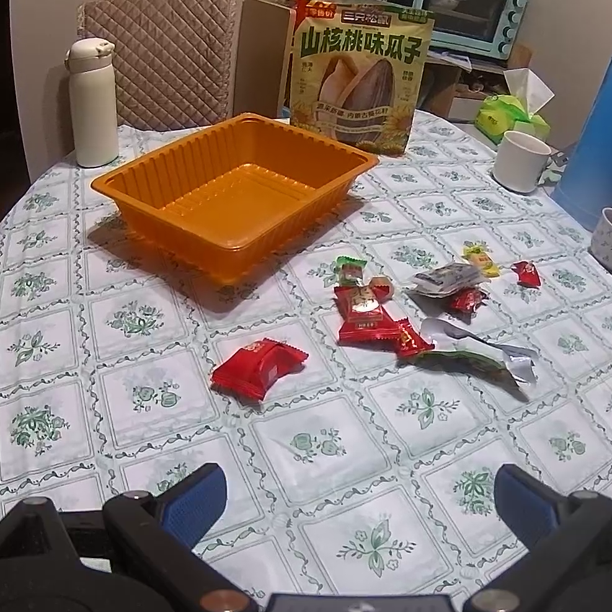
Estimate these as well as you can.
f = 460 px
### Sweeping sideways from the photo's centre, which direction gets you to the edge without ever passing the small red candy at (526, 271), left or right?
Left.

### Measured horizontally, which side edge of the photo is a longer distance from the small red candy at (526, 271): right or left?
Left.

### If depth is the z coordinate along the optical axis, pointing away from the lens, is the depth of the small red candy at (526, 271) lower than that of the red packet at (250, 371)?
No.

### If you spun the picture half a turn, which of the red packet at (250, 371) or the small red candy at (526, 271) would sit lower in the frame?
The small red candy.

### If the camera's view of one object were obstructed by the other after lining them up, which would be getting obstructed, the red packet at (250, 371) or the small red candy at (526, 271)?
The small red candy.

